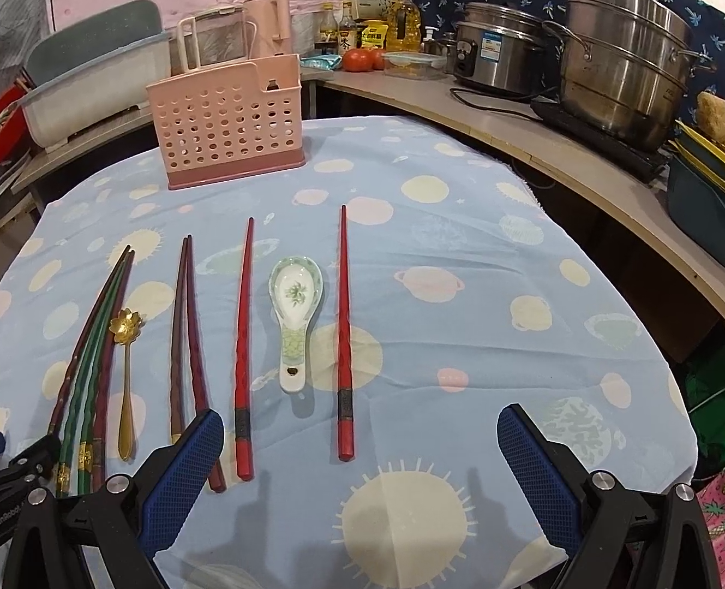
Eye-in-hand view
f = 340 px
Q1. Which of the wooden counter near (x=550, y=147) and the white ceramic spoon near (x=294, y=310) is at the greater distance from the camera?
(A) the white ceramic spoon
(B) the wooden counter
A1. (B)

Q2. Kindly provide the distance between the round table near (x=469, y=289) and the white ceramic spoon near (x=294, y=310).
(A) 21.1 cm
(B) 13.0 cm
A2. (B)

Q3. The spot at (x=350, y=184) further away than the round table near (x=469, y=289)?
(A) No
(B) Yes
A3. (B)

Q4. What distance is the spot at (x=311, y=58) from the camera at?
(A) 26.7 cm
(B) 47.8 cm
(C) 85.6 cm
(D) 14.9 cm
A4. (C)

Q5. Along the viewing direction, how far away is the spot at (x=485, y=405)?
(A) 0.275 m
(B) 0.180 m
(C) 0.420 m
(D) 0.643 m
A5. (B)

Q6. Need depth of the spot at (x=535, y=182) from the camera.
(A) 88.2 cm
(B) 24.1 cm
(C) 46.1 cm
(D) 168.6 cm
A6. (C)

